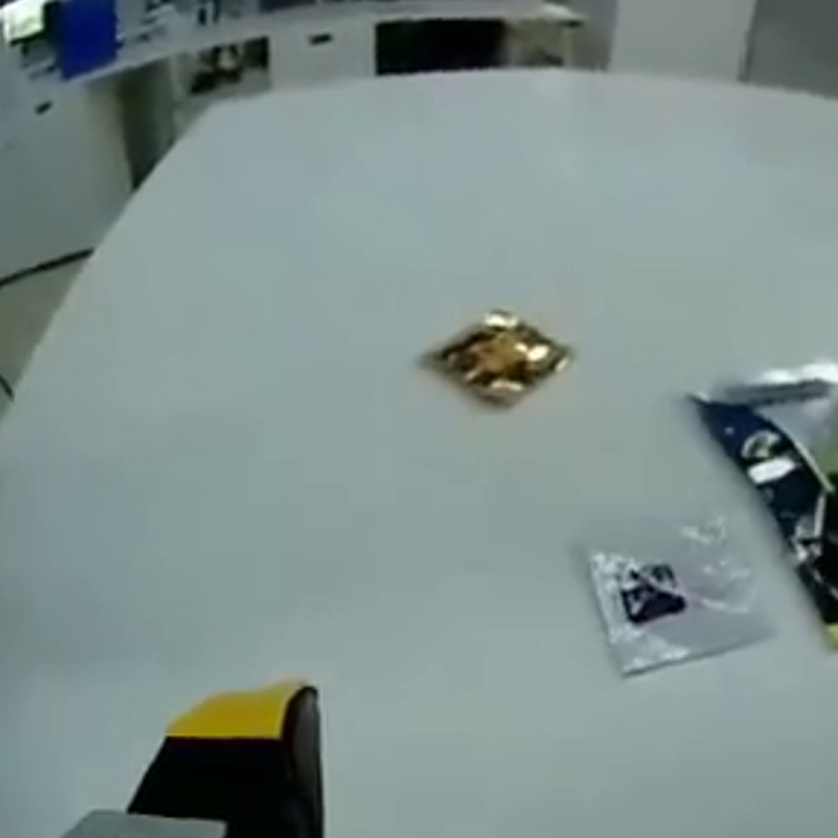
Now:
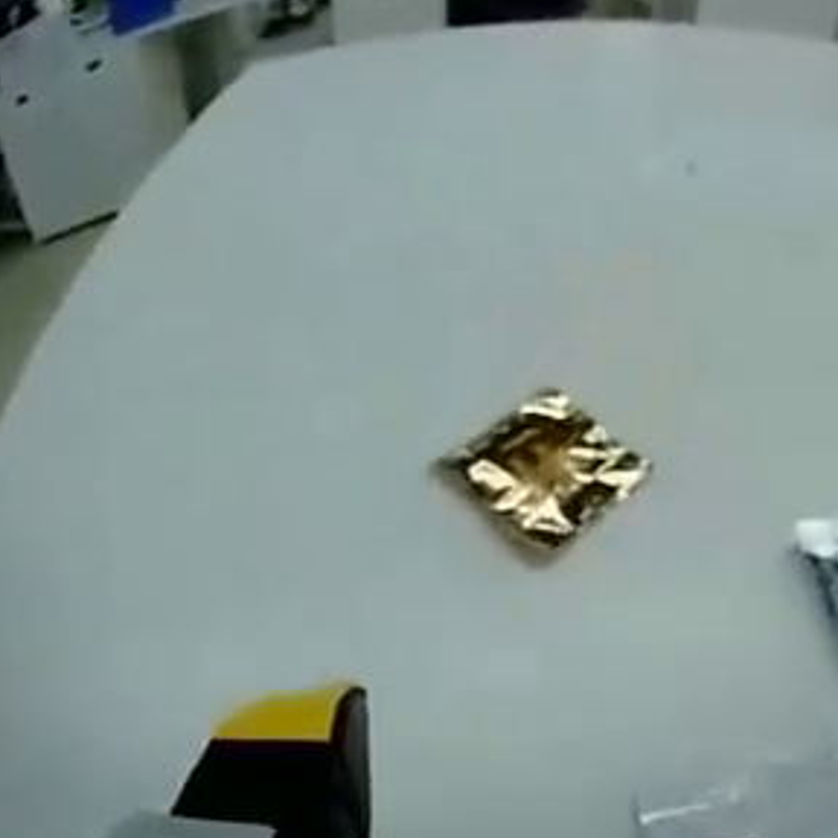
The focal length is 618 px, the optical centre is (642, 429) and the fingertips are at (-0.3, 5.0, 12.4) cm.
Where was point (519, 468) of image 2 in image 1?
[481, 356]
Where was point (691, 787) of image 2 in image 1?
[619, 539]
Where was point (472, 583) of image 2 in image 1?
[451, 423]
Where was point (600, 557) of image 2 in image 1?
[543, 404]
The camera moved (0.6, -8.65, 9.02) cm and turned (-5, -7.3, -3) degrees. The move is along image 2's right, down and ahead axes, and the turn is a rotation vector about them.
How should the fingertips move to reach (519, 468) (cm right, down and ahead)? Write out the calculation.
Match in image 1: (481, 356)
Lens distortion: small
With the camera's turn undone = (481, 356) rotated by (5, 7.3, 3) degrees = (566, 297)
Parallax in y = 297 − 468 = -171 px
Pixels from centre = 297 − 429 = -132 px
Depth = (focal length × move down − pixels from centre × move ahead) / parallax = (618 × (-8.65) − (-132) × 9.02) / (-171) = (-5345.7 − (-1190.64)) / (-171) = -4155.06 / (-171) = 24.3 cm
Right of the camera = (x − centre x) × depth / focal length = (519 − 642) × 24.3 / 618 = -4.8 cm
Down from the camera = (y − centre y) × depth / focal length = (468 − 429) × 24.3 / 618 = 1.5 cm
Offset = (right, down, depth) − fingertips = (-4.8, 1.5, 24.3) − (-0.3, 5.0, 12.4) = (-4.5, -3.5, 11.9) cm
Between the fingers? no
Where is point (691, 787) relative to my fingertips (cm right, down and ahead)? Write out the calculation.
Match in image 1: (619, 539)
Lens distortion: too large to triangulate
Estimated depth ≈ 16.3 cm
Right of the camera ≈ 1.5 cm
Down from the camera ≈ 10.8 cm
Offset = (right, down, depth) − fingertips = (1.5, 10.8, 16.3) − (-0.3, 5.0, 12.4) = (1.8, 5.8, 3.9) cm
Between the fingers? no
